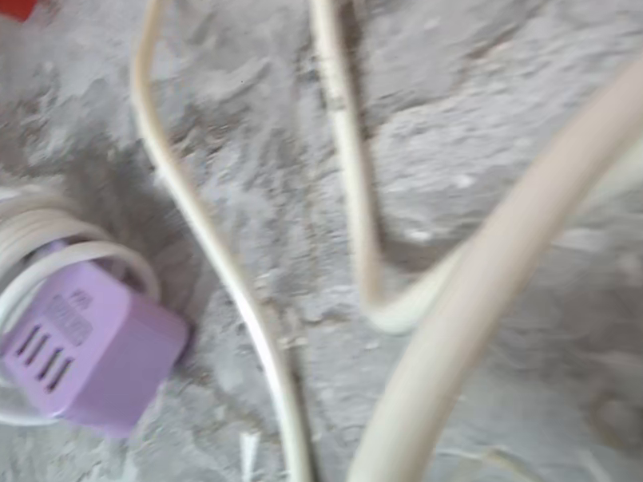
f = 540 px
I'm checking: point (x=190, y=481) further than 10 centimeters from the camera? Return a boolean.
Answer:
True
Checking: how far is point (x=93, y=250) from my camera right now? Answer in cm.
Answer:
23.4 centimeters
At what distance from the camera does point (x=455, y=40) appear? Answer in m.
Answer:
0.140 meters
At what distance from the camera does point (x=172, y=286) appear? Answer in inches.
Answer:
9.7 inches
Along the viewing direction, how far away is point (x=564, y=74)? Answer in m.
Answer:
0.117 meters
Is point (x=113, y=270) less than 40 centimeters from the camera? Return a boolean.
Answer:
True
